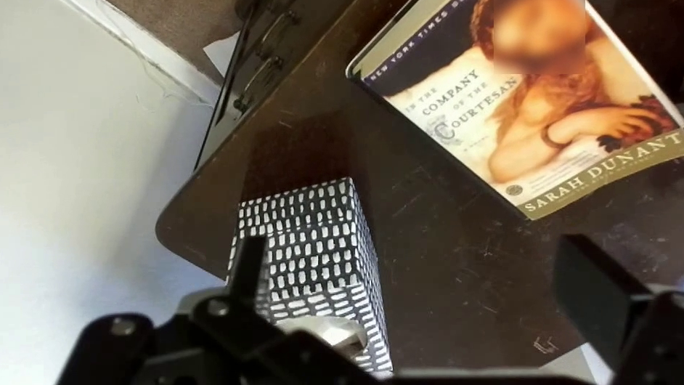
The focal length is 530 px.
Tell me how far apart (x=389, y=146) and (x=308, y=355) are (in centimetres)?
38.4

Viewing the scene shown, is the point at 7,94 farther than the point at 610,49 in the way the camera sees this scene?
Yes

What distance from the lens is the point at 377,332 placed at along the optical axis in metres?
0.418

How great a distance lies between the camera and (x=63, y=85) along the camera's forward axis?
2.966ft

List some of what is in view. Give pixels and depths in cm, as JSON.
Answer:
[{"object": "dark patterned tissue box", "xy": [296, 232], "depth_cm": 43.4}]

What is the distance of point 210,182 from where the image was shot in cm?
48.3

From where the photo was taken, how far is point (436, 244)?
54.1 cm

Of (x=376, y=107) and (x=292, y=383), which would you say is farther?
(x=376, y=107)

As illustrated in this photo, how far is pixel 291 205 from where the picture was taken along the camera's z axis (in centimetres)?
46.7

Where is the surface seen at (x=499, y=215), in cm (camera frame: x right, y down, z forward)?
(15.0, 2.2, 51.9)

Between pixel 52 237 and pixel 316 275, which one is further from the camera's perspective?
pixel 52 237

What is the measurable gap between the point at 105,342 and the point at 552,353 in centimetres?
65.0

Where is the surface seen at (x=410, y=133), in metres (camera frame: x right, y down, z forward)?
(0.058, -0.051, 0.460)

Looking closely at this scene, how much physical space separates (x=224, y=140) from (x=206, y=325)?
1.214 feet

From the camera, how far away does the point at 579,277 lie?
0.148m

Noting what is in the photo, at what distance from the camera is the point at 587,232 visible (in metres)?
0.538

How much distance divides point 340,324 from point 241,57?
0.498m

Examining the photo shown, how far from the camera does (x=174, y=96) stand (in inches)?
44.75
